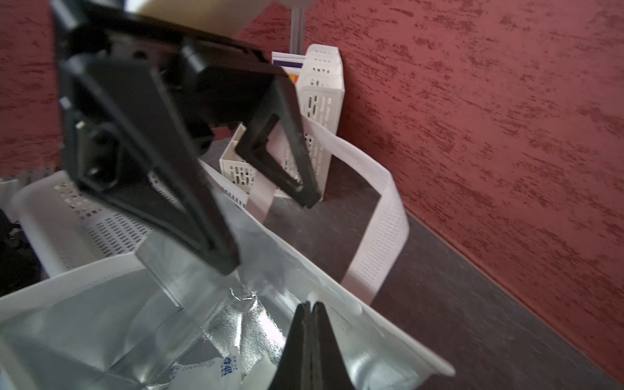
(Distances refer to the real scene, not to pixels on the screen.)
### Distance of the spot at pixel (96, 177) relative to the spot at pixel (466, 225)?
The spot at pixel (466, 225) and the spot at pixel (96, 177) are 62.6 centimetres apart.

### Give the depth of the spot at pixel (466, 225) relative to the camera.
Relative to the camera, the spot at pixel (466, 225) sits at a depth of 50.9 centimetres.

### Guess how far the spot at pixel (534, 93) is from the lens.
Measured from the camera, the spot at pixel (534, 93) is 35.3 centimetres away.

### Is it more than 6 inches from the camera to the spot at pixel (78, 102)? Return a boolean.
False

